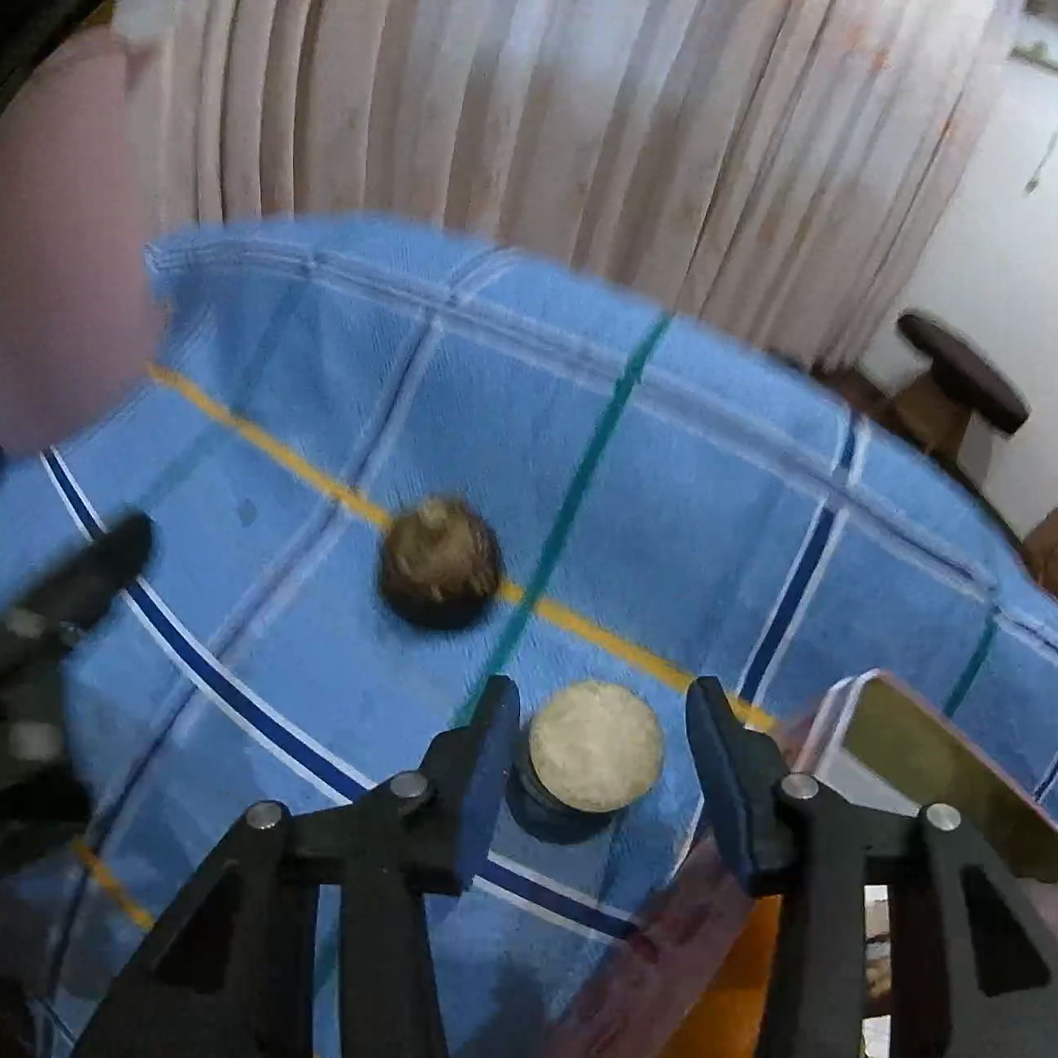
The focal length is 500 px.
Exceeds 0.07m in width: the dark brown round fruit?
no

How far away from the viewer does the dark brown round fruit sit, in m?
0.137m

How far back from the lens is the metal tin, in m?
0.125m

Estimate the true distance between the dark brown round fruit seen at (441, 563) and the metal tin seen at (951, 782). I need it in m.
0.179m

